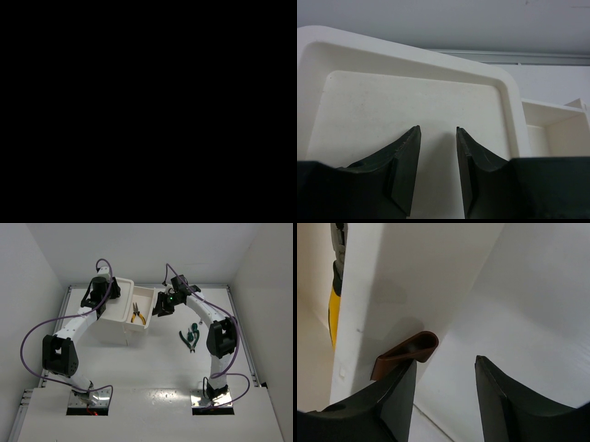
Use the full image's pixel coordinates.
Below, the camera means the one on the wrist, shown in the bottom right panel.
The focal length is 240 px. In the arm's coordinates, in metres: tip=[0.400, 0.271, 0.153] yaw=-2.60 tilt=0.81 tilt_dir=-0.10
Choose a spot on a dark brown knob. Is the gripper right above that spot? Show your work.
Dark brown knob: pixel (409, 353)
Going straight down, the gripper lands at: (541, 299)
Gap right in the image ≈ -0.007 m
Gap up in the image ≈ 0.011 m, after correcting for the viewing angle (in raw pixels, the point is below the landing spot)
Image right, in the arm's axes = (cos(yaw), sin(yaw)) = (cos(-2.60), sin(-2.60)) = (-0.857, -0.516)
Image up, in the arm's axes = (-sin(yaw), cos(yaw)) = (0.516, -0.857)
Move = gap right × image right + gap up × image up = -0.007 × (-0.857, -0.516) + 0.011 × (0.516, -0.857) = (0.012, -0.006) m
New position = tip + move = (0.400, 0.271) + (0.012, -0.006) = (0.412, 0.265) m
Length of the move = √(0.012² + (-0.006)²) = 0.013 m
Lined up (within 0.02 m)? 0.013 < 0.02, so yes
